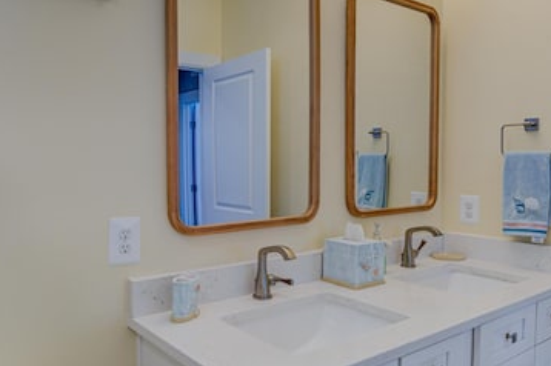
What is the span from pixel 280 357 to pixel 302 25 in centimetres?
110

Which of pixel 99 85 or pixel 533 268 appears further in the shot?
pixel 533 268

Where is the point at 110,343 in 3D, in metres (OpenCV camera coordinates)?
(-0.43, 0.42, 1.15)

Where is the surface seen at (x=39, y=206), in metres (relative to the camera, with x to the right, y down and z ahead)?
(-0.57, 0.06, 1.03)

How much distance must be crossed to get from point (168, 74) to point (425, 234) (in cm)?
131

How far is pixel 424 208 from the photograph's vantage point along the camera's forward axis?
6.59ft

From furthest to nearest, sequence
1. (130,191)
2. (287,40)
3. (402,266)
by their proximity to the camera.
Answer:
(402,266) → (287,40) → (130,191)

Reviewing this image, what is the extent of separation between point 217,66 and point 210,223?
471mm

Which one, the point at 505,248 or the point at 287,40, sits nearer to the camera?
the point at 287,40

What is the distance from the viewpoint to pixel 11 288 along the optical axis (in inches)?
39.4

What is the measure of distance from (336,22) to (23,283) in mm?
1324

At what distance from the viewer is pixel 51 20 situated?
1.04 metres

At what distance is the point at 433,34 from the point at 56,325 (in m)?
1.84

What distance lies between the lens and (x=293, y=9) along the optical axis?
5.01 feet

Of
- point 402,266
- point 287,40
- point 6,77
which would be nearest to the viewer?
point 6,77

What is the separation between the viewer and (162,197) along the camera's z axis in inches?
48.4

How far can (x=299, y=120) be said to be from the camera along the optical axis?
156 cm

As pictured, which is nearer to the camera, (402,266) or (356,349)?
(356,349)

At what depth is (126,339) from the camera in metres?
1.17

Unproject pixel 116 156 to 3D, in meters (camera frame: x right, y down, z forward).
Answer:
(-0.42, -0.07, 1.14)

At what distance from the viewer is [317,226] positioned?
1.62m

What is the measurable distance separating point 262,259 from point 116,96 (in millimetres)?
621

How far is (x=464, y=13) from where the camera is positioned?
6.55 feet
